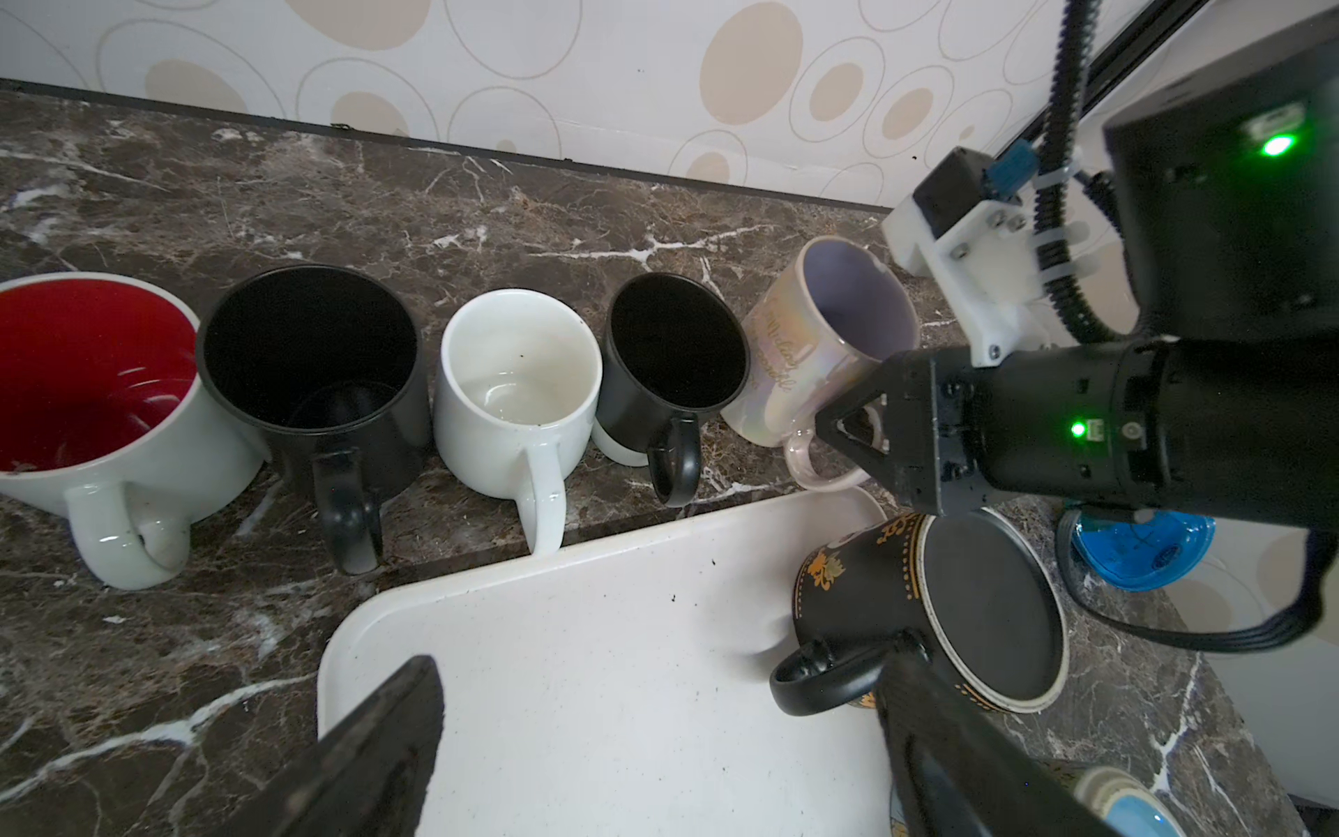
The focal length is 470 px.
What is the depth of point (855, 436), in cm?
27.1
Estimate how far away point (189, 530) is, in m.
0.220
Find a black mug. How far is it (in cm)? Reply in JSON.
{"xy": [671, 344], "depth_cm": 32.1}
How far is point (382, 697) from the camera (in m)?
0.079
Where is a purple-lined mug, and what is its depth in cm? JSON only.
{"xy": [811, 309], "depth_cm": 25.5}
